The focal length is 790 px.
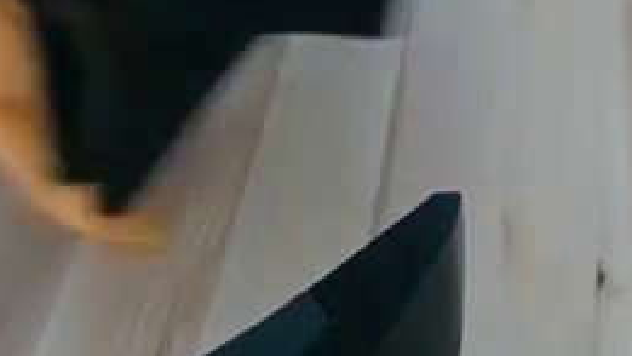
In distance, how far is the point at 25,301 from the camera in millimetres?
258

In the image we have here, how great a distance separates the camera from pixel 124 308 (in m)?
0.26

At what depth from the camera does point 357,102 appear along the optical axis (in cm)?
29.2

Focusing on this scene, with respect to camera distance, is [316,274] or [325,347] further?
[316,274]

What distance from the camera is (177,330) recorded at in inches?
9.83

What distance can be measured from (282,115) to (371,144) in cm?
3.4

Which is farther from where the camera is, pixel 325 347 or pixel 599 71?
pixel 599 71

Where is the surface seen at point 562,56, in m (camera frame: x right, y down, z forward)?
(0.098, -0.048, 0.301)

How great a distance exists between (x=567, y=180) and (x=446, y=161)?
44 mm

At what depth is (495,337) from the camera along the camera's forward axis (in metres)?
0.24

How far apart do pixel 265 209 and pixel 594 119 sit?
12.4 centimetres

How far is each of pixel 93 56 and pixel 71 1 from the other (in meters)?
0.01

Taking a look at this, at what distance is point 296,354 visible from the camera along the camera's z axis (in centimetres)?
6.6

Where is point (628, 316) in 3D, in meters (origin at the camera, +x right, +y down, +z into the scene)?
(0.099, 0.045, 0.242)

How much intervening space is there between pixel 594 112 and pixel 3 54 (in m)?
0.20

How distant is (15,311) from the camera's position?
25.7 centimetres

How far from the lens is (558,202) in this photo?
265 mm

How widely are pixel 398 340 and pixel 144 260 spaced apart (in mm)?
202

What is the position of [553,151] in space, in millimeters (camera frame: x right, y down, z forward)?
(86, -9, 277)

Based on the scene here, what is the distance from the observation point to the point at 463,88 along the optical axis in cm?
29.5
